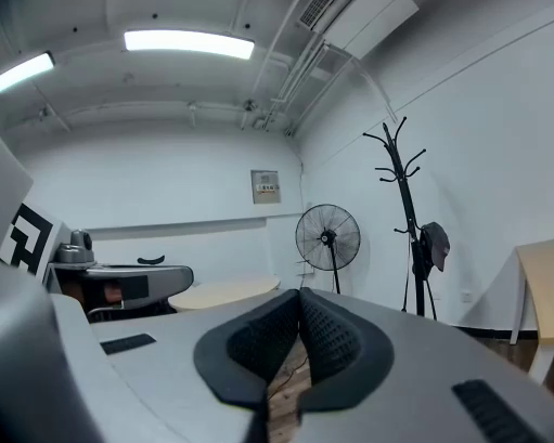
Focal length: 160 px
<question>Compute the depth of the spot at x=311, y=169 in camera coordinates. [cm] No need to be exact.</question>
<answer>Around 265 cm.</answer>
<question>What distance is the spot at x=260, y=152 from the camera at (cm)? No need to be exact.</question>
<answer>Around 271 cm.</answer>
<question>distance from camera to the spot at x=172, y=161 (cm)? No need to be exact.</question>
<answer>Around 219 cm.</answer>
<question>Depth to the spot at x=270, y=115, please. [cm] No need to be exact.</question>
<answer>Around 243 cm.</answer>
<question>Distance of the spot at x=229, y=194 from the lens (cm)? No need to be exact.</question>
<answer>Around 244 cm.</answer>
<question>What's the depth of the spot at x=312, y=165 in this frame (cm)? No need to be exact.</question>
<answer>Around 261 cm.</answer>
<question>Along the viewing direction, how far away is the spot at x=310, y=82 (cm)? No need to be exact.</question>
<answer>Around 202 cm.</answer>
